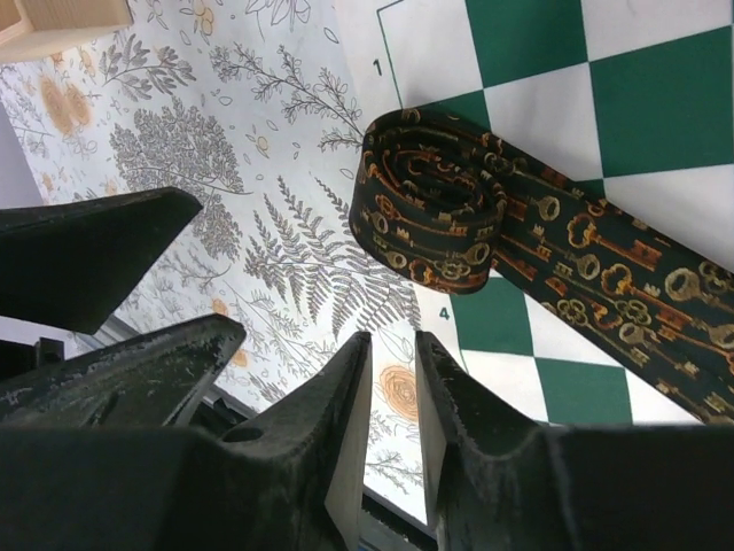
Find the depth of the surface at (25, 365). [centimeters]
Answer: 19.8 centimetres
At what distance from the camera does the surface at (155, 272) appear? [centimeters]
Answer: 43.2 centimetres
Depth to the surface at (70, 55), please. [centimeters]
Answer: 36.0 centimetres
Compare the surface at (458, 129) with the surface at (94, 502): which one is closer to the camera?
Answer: The surface at (94, 502)
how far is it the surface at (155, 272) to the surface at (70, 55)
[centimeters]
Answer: 17.1 centimetres
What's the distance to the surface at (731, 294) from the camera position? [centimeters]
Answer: 13.9 centimetres
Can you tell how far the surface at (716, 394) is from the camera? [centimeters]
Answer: 16.0 centimetres
